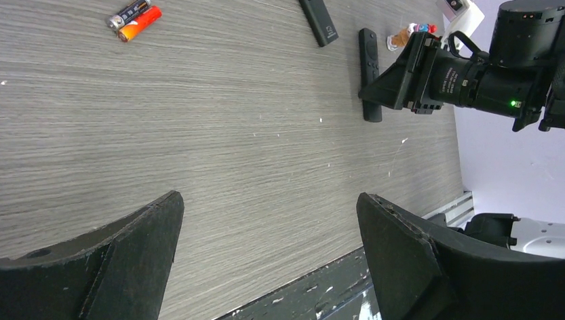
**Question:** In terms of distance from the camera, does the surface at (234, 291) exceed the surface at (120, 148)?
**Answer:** Yes

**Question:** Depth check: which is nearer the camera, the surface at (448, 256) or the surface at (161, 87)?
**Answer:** The surface at (448, 256)

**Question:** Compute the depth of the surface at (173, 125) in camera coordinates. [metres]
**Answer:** 0.264 m

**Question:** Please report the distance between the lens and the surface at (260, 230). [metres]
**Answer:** 0.319 m

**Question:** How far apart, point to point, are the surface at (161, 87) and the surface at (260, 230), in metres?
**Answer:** 0.175 m

